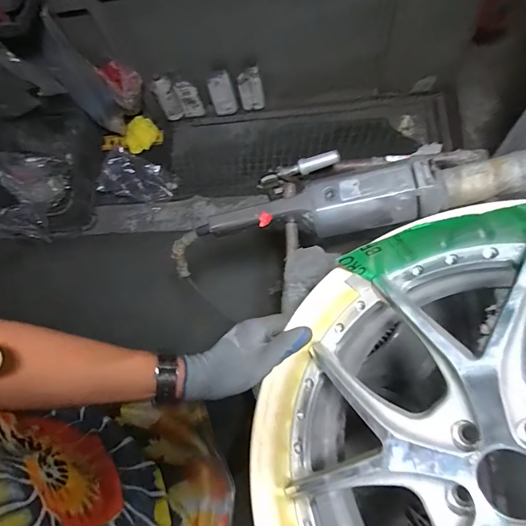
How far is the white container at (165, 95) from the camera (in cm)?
155.4
